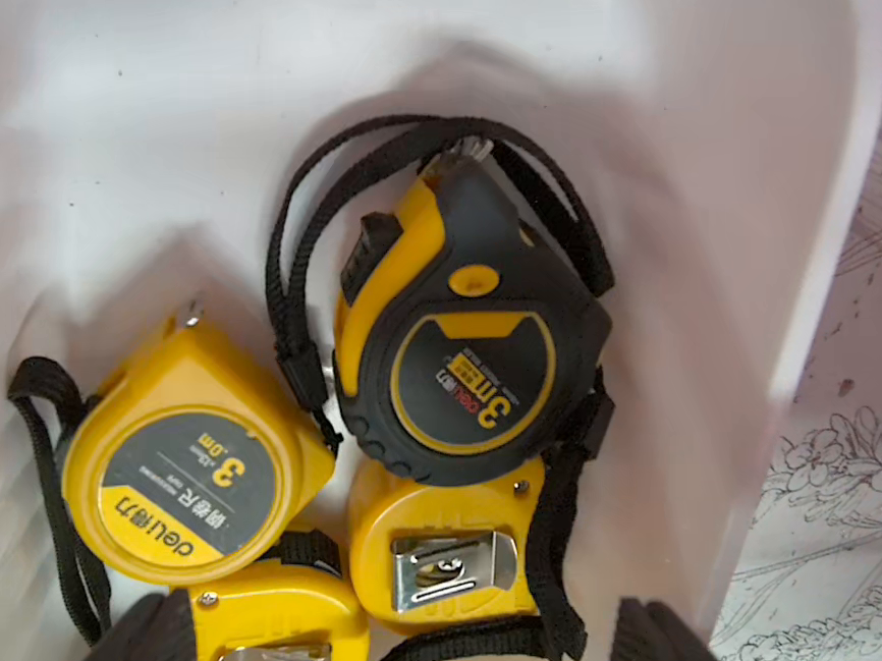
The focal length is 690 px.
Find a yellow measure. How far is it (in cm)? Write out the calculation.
Pixel: (199, 461)
Endpoints: (100, 390), (272, 542)
Apparent span = √((272 − 100)² + (542 − 390)²) = 230 px
Real span ≈ 5.4 cm
Distance = focal length × real span ÷ apparent span = 690 × 5.4 ÷ 230 = 16.2 cm
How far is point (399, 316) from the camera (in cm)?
14.5
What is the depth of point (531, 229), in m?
0.148
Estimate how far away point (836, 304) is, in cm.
20.5
